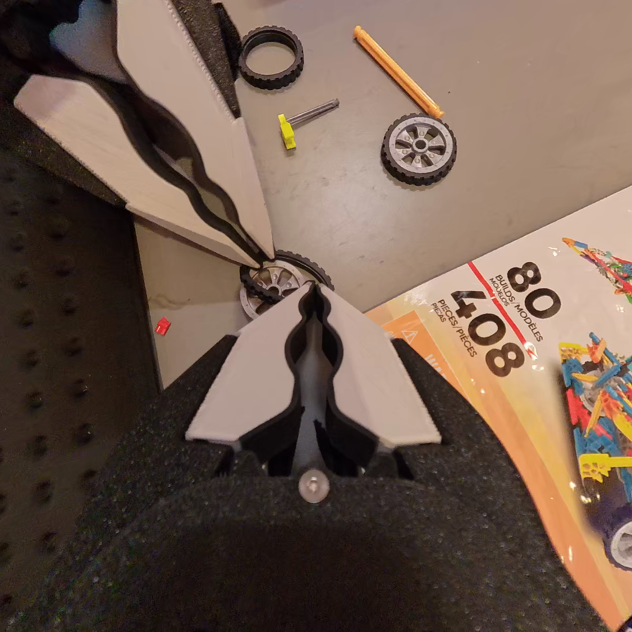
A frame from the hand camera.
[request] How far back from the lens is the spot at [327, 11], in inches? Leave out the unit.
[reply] 7.4
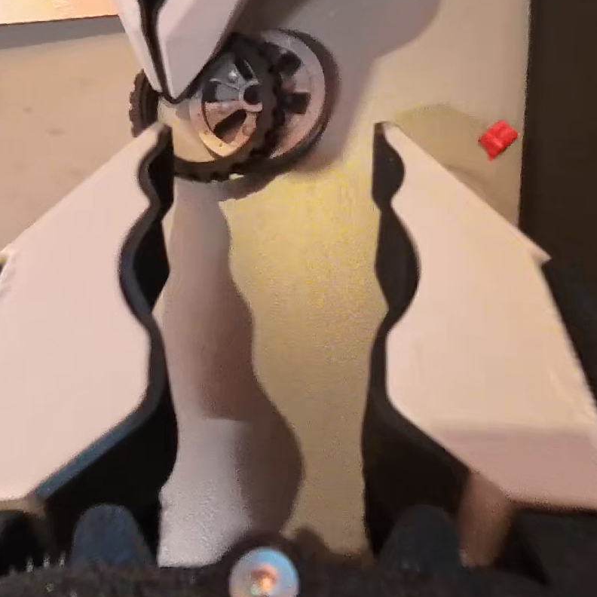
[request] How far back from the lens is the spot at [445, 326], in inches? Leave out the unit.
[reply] 3.3
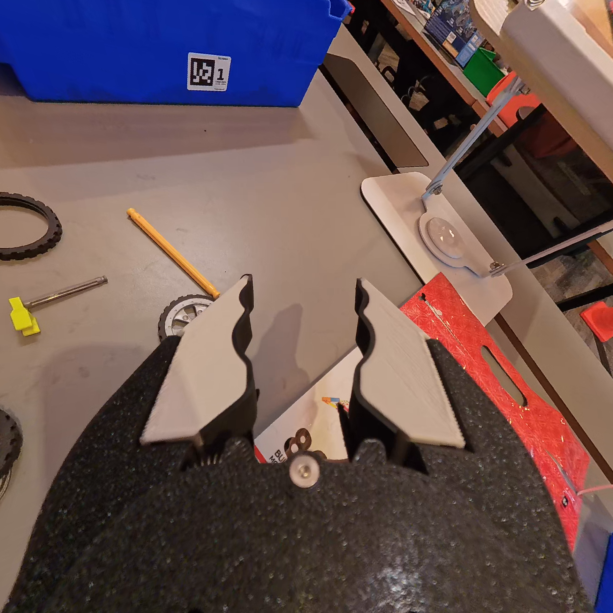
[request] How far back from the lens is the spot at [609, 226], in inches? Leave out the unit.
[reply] 8.3
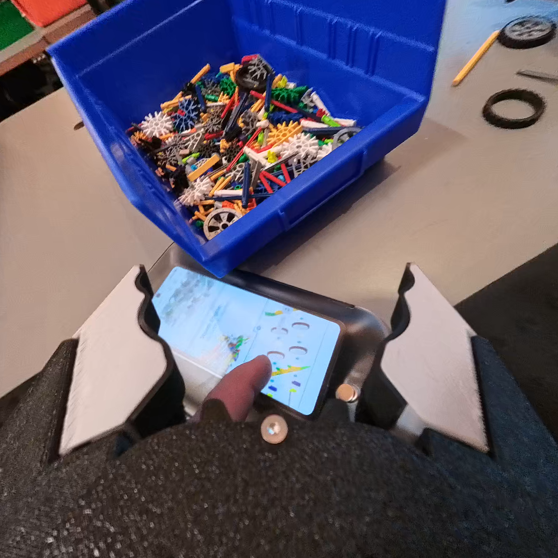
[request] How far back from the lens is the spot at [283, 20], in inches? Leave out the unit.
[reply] 9.2
